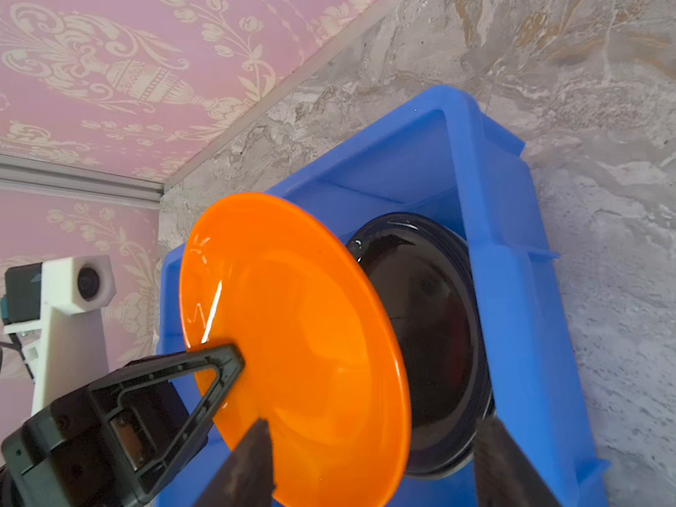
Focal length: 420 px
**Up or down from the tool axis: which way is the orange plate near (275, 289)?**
Shift down.

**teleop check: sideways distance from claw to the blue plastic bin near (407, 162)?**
Approximately 2.2 cm right.

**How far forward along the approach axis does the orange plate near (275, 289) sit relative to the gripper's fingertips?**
It's 11.0 cm.

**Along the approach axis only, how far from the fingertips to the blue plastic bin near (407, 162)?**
17.3 cm in the pointing direction.

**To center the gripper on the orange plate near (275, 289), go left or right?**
The answer is left.

